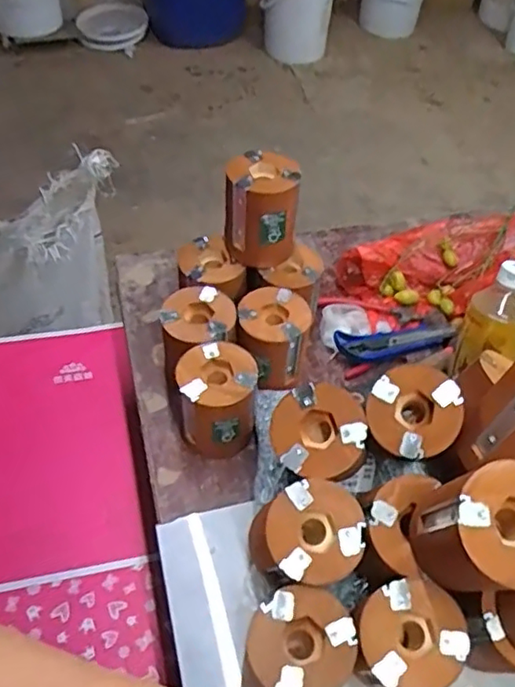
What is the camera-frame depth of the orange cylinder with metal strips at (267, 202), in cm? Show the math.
Edge pixels: (265, 151), (253, 268)
Actual size parallel to the image plane ≈ 13.0 cm
Size in pixels = √((265 − 253)² + (268 − 151)²) = 118 px
Focal length ≈ 620 px
Distance = focal length × actual size ÷ size in pixels = 620 × 13.0 ÷ 118 = 68.3 cm
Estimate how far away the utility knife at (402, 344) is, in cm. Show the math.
Edge pixels: (333, 340), (456, 333)
Actual size parallel to the image plane ≈ 15.0 cm
Size in pixels = √((456 − 333)² + (340 − 333)²) = 123 px
Distance = focal length × actual size ÷ size in pixels = 620 × 15.0 ÷ 123 = 75.6 cm
